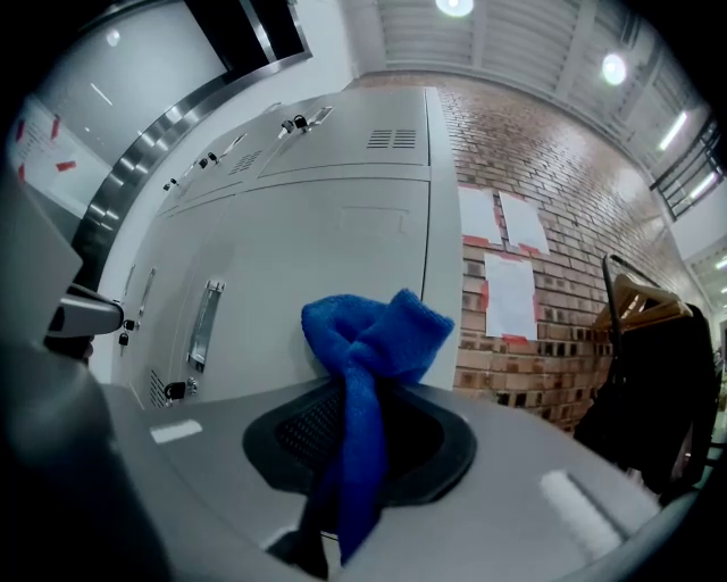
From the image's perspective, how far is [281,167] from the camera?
8.70 inches

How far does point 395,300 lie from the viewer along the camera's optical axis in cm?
10.0

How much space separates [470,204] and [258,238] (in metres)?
0.824

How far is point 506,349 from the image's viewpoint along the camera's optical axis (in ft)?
1.497

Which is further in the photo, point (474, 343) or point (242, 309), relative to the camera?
point (474, 343)

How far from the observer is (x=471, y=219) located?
2.030 feet

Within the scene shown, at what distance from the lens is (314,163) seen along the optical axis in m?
0.207

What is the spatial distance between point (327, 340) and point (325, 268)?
0.209 feet

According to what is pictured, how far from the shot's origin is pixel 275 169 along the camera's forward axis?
0.222 metres

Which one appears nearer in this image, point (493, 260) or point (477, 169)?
point (493, 260)

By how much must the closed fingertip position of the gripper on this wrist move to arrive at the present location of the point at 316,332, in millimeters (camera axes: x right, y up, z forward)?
(-27, 23, 11)

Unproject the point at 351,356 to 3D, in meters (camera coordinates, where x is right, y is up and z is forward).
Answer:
(-0.008, -0.040, 0.100)

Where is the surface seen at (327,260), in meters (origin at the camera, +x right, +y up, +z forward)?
(-0.033, 0.027, 0.150)

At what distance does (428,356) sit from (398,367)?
0.019 m

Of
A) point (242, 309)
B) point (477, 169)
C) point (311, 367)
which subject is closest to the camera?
point (311, 367)

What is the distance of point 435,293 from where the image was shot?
12.5cm

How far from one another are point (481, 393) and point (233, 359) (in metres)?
0.635

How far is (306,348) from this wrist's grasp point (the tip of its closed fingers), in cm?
4.5

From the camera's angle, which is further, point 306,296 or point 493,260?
point 493,260

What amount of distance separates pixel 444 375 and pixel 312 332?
0.098 metres

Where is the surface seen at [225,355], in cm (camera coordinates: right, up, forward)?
(-13.9, -6.5, 13.9)

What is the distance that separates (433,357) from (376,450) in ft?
0.212

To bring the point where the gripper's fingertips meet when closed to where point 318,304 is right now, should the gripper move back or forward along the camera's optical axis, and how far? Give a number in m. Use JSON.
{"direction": "forward", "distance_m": 0.020}

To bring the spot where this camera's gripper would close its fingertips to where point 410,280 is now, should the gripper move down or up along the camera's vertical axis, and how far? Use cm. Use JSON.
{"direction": "up", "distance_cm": 6.1}

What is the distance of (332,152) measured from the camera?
20.9 cm

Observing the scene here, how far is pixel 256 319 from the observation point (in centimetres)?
14.4

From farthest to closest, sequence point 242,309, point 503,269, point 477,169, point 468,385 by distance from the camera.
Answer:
point 477,169 > point 503,269 > point 468,385 > point 242,309
